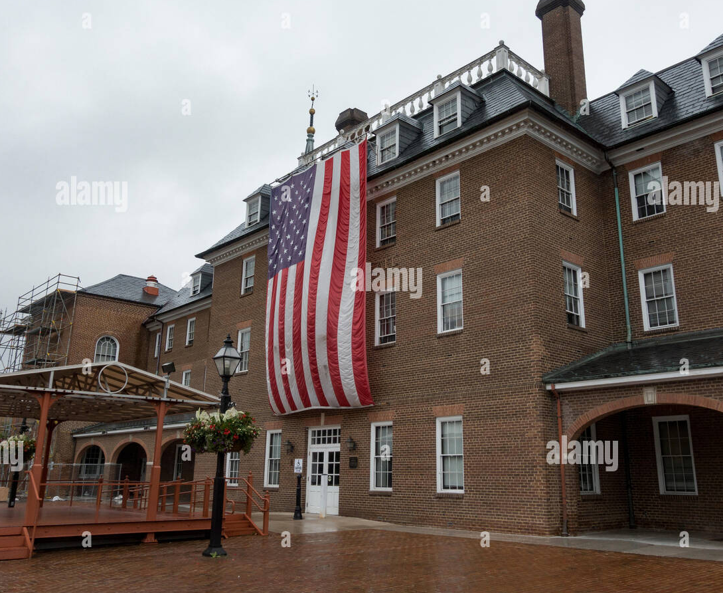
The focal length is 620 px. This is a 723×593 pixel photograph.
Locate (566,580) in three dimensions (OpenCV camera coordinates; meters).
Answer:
(3.07, 4.24, 9.13)

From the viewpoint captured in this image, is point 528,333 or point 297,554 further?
point 528,333

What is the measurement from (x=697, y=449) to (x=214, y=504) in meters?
12.1

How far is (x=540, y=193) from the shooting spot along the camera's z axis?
56.1 ft

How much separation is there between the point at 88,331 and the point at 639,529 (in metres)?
32.8

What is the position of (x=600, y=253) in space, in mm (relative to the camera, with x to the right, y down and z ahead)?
(7343, -1317, 18915)

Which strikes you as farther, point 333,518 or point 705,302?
point 333,518

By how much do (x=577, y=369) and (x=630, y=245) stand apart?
500cm

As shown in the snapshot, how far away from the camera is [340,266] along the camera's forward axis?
20.3m

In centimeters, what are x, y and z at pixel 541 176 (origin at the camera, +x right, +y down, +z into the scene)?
(503, -334, 1731)

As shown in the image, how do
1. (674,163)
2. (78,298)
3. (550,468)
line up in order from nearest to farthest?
(550,468), (674,163), (78,298)

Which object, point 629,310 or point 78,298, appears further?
point 78,298

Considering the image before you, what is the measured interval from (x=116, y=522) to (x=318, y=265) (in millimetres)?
10013

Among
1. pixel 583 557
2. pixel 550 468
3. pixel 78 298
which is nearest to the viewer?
pixel 583 557

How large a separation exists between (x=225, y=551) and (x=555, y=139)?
1385 cm

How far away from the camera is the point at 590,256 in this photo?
1848cm

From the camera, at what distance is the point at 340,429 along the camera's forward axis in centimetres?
2085

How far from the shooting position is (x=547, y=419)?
15262 millimetres

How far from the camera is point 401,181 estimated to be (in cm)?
2071

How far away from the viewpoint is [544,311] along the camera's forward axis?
1619 cm

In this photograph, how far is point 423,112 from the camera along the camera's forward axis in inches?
908

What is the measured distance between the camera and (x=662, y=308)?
1737 centimetres

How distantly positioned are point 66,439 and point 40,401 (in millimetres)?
25606
